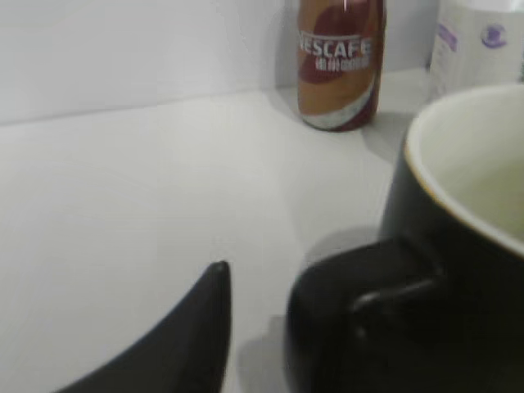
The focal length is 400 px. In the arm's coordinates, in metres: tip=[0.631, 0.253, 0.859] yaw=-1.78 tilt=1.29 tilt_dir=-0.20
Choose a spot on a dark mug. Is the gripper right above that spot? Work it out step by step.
Dark mug: pixel (415, 311)
Spot straight below the gripper: (273, 371)
Error right in the image ≈ 0.031 m
Error up in the image ≈ -0.022 m, ignoring height (the point only appears above the landing spot because of the viewpoint)
Image right, in the arm's axes = (cos(yaw), sin(yaw)) = (cos(-1.78), sin(-1.78)) = (-0.208, -0.978)
Image up, in the arm's axes = (-sin(yaw), cos(yaw)) = (0.978, -0.208)
Move = error right × image right + error up × image up = 0.031 × (-0.208, -0.978) + (-0.022) × (0.978, -0.208) = (-0.028, -0.026) m
Goal = tip + move = (0.631, 0.253) + (-0.028, -0.026) = (0.603, 0.227) m
Length of the move = √((-0.028)² + (-0.026)²) = 0.038 m
Lined up (within 0.02 m)? 0.038 ≥ 0.02, so no
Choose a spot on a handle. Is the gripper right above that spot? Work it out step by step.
Handle: pixel (346, 323)
Spot straight below the gripper: (273, 371)
Error right in the image ≈ 0.016 m
Error up in the image ≈ -0.025 m, ignoring height (the point only appears above the landing spot because of the viewpoint)
Image right, in the arm's axes = (cos(yaw), sin(yaw)) = (cos(-1.78), sin(-1.78)) = (-0.208, -0.978)
Image up, in the arm's axes = (-sin(yaw), cos(yaw)) = (0.978, -0.208)
Move = error right × image right + error up × image up = 0.016 × (-0.208, -0.978) + (-0.025) × (0.978, -0.208) = (-0.028, -0.010) m
Goal = tip + move = (0.631, 0.253) + (-0.028, -0.010) = (0.603, 0.243) m
Length of the move = √((-0.028)² + (-0.010)²) = 0.030 m
Lined up (within 0.02 m)? 0.030 ≥ 0.02, so no
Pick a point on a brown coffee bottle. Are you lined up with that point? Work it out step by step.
Brown coffee bottle: pixel (341, 32)
Spot straight below the gripper: (273, 371)
Error right in the image ≈ 0.044 m
Error up in the image ≈ 0.172 m
Image right, in the arm's axes = (cos(yaw), sin(yaw)) = (cos(-1.78), sin(-1.78)) = (-0.208, -0.978)
Image up, in the arm's axes = (-sin(yaw), cos(yaw)) = (0.978, -0.208)
Move = error right × image right + error up × image up = 0.044 × (-0.208, -0.978) + 0.172 × (0.978, -0.208) = (0.159, -0.079) m
Goal = tip + move = (0.631, 0.253) + (0.159, -0.079) = (0.790, 0.174) m
Length of the move = √(0.159² + (-0.079)²) = 0.178 m
Lined up (within 0.02 m)? 0.178 ≥ 0.02, so no
